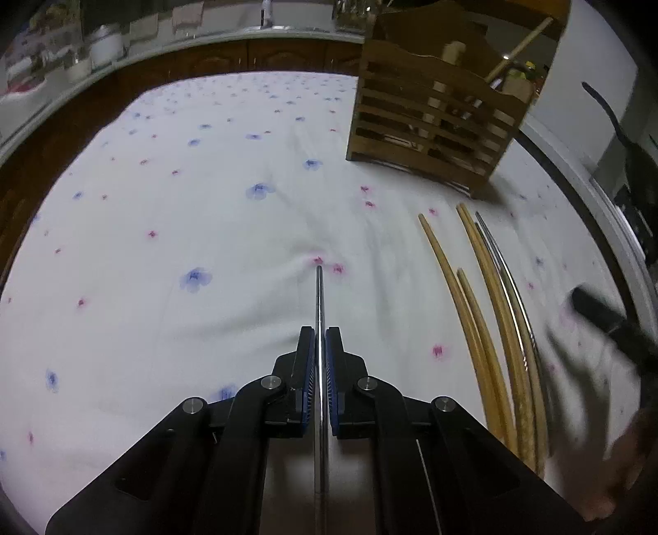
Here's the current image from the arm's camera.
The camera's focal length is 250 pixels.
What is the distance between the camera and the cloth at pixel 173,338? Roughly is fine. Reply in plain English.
11 cm or so.
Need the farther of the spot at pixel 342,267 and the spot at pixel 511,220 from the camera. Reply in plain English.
The spot at pixel 511,220, by depth.
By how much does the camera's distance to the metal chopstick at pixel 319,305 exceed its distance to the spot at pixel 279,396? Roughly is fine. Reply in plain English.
6 cm more distance.
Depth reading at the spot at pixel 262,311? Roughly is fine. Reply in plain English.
Roughly 13 cm from the viewpoint.
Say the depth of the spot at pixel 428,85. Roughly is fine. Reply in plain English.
It's roughly 14 cm from the lens.
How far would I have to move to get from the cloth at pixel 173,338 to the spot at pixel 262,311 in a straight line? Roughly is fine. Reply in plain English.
About 5 cm, straight-line.
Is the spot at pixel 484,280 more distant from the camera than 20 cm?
No
